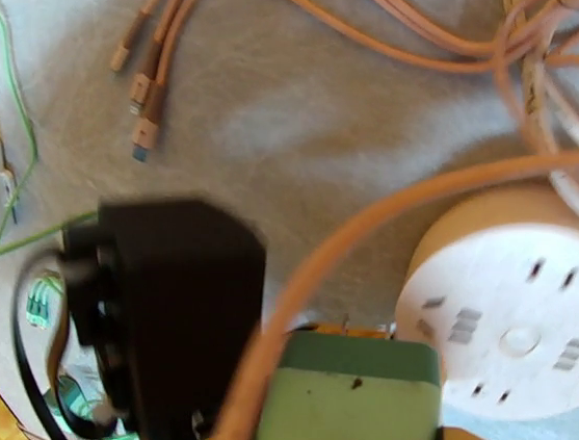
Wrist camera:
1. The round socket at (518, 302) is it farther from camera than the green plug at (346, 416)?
Yes.
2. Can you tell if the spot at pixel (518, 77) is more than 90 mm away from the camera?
Yes.
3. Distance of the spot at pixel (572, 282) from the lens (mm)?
Roughly 120 mm.
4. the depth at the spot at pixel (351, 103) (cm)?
Close to 16.1 cm.
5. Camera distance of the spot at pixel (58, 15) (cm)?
It's roughly 19.4 cm from the lens.
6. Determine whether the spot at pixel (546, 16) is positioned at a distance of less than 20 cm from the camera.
Yes.
